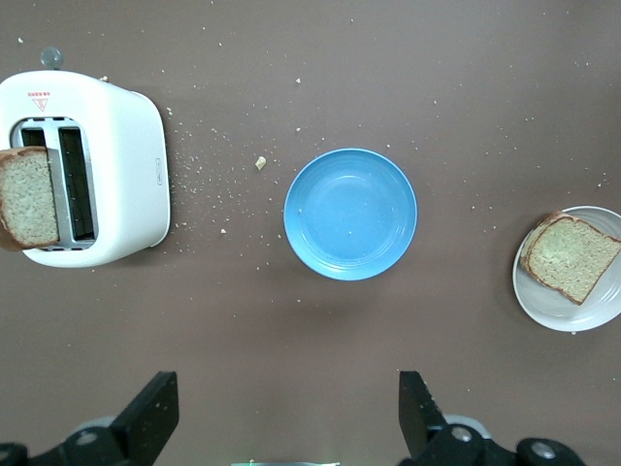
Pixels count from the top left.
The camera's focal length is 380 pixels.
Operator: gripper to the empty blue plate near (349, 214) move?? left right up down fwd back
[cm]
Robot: right: 6.5 cm, up: 6.1 cm, forward: 42.0 cm
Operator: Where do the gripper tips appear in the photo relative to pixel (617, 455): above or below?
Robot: above
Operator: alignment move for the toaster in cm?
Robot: left: 21.4 cm, up: 12.4 cm
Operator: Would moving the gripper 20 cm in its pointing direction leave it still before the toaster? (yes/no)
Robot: yes
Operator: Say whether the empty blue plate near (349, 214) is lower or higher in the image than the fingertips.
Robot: higher
